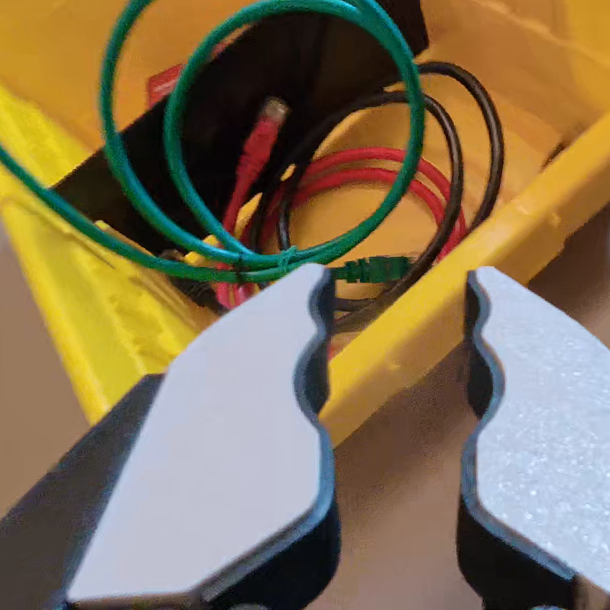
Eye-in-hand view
**What distance separates the spot at 80,263 from the spot at 51,128, in mm? Number only.**
167

**what's the real distance the spot at 588,20 to the spot at 451,609
In mm, please. Number only.**
216

**How much distance separates the camera from the spot at 563,344, in mm? Number only.**
94

**What's the depth to the spot at 73,435, in mm? Number only.**
313

